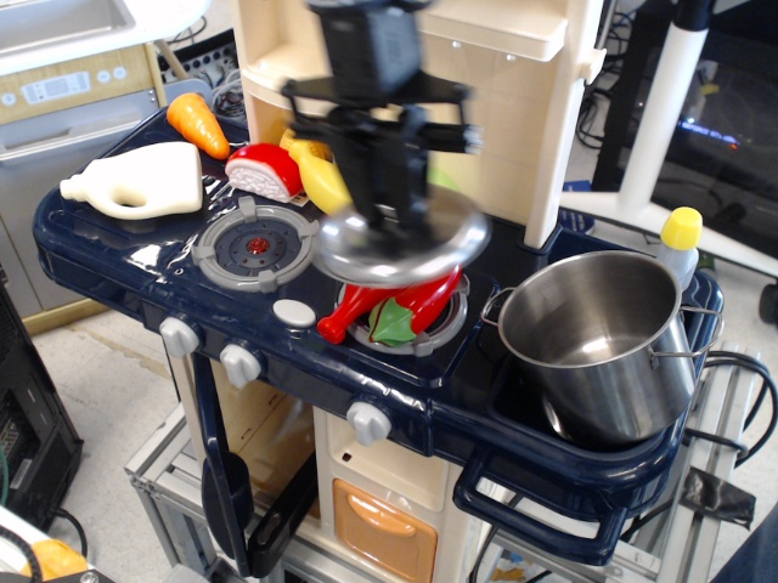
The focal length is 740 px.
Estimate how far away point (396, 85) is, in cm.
34.5
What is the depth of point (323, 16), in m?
0.32
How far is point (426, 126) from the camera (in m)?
0.35
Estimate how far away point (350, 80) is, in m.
0.34
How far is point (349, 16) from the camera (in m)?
0.32
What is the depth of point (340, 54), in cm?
33.5
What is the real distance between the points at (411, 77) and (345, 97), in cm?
3.4
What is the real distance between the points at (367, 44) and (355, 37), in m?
0.006
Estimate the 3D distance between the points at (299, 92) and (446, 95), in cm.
7.8
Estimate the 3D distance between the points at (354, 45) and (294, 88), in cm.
5.1
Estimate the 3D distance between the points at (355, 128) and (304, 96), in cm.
2.9
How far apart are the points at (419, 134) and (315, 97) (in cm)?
5.5
